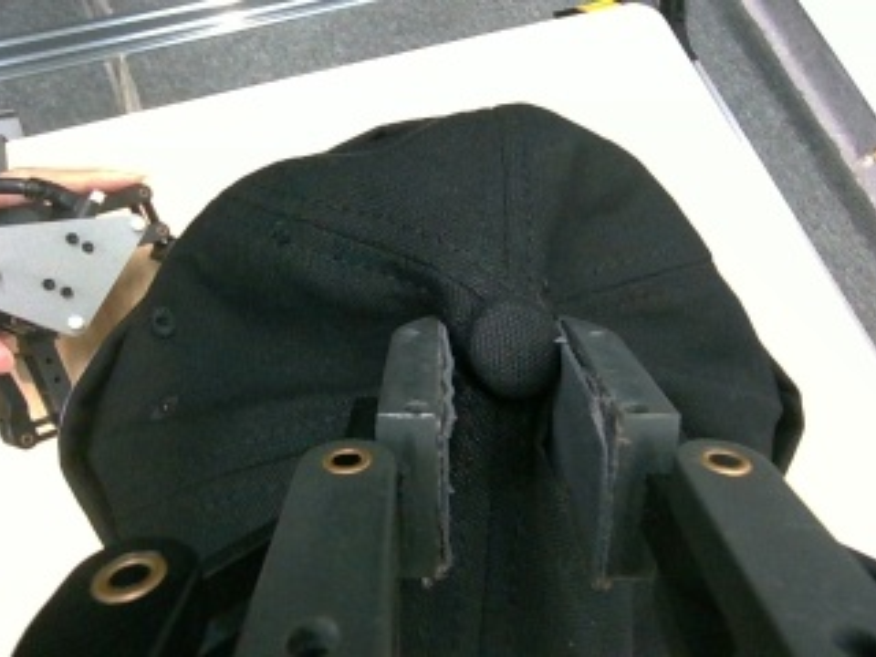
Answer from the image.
* **round button pixel:** (513, 349)
